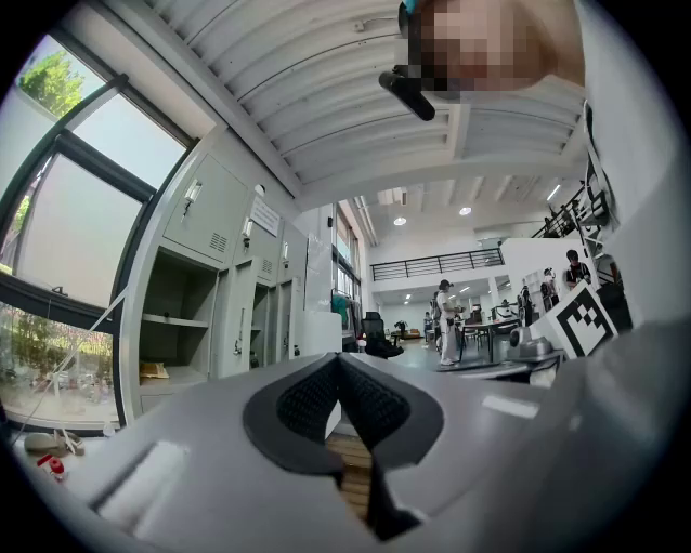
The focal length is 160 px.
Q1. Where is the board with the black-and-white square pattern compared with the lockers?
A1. The patterned board is to the right of the lockers, across the room.

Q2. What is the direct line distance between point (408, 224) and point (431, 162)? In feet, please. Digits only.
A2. 15.0

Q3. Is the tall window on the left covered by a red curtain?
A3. No, there is no red curtain over that window.

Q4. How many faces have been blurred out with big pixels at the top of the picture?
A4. Just one.

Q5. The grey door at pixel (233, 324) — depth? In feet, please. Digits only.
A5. 1.3

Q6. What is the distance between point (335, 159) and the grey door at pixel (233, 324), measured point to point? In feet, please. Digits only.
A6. 6.2

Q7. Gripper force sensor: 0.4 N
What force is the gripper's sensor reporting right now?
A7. The gripper force sensor reads 0.4 N.

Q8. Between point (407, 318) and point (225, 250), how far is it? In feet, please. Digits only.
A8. 19.0

